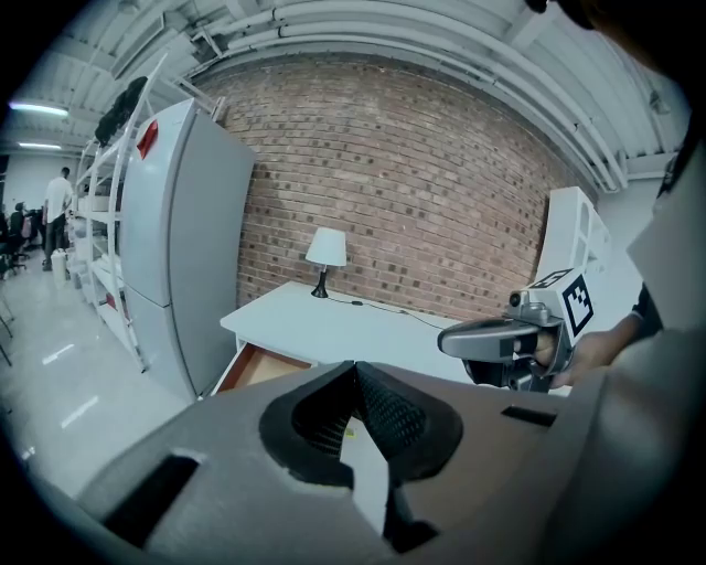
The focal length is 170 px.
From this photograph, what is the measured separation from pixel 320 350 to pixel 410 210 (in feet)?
2.89

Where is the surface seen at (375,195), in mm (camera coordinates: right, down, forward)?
(137, -484, 912)

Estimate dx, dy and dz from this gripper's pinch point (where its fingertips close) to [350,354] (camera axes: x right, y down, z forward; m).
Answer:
(-0.014, 0.191, 0.400)

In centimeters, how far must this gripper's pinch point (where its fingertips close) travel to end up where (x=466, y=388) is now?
6.9

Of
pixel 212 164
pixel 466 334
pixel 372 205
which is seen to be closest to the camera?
pixel 466 334

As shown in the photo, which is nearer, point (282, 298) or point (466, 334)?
point (466, 334)

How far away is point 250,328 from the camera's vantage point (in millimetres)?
496

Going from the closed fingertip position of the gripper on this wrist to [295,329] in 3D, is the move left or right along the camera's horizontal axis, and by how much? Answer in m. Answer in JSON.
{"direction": "left", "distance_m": 0.210}

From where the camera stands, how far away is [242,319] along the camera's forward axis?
1.724 ft

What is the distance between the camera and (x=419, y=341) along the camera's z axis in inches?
26.52

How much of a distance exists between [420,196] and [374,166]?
32.9 centimetres

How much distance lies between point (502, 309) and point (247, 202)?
1990 mm

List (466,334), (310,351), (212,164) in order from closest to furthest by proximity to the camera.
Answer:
1. (466,334)
2. (310,351)
3. (212,164)

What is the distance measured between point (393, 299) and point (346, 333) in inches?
20.12

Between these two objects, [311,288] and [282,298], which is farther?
[311,288]

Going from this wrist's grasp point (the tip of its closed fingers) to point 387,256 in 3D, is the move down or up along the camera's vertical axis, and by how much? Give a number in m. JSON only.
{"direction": "up", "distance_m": 0.187}

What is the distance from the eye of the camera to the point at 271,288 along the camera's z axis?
1069mm

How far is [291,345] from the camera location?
47.9 cm

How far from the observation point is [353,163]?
34.42 inches

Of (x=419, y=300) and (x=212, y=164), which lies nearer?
(x=212, y=164)

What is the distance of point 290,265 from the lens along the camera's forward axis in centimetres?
102.9

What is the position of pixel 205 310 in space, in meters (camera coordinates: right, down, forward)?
(-0.813, 0.178, 0.748)

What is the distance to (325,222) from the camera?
3.152 feet

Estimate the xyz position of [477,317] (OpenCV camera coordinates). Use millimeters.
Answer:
(911, 281, 1039)

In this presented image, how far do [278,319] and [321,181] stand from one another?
804mm

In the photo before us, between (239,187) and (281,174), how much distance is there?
26.7 centimetres

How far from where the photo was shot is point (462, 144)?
791mm
